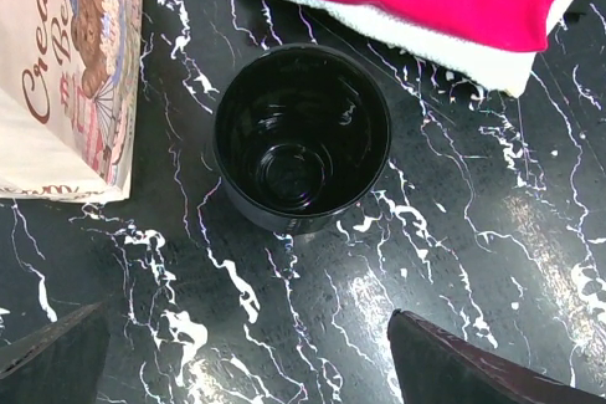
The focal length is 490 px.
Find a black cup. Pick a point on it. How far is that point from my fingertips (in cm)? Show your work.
Where the fingertips would meet: at (251, 322), depth: about 14.9 cm
Black cup: at (301, 142), depth: about 32.9 cm
Forward = object depth - fingertip depth = 32.9 - 14.9 = 18.0 cm
Right of the fingertips: about 3.1 cm
Down from the fingertips: about -9.9 cm
Total distance = sqrt(forward^2 + right^2 + down^2) = sqrt(18.0^2 + 3.1^2 + (-9.9)^2) = 20.8 cm
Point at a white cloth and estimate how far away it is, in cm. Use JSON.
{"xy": [497, 68], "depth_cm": 35.8}
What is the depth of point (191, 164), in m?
0.384
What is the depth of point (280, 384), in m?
0.373
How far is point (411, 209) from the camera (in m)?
0.381
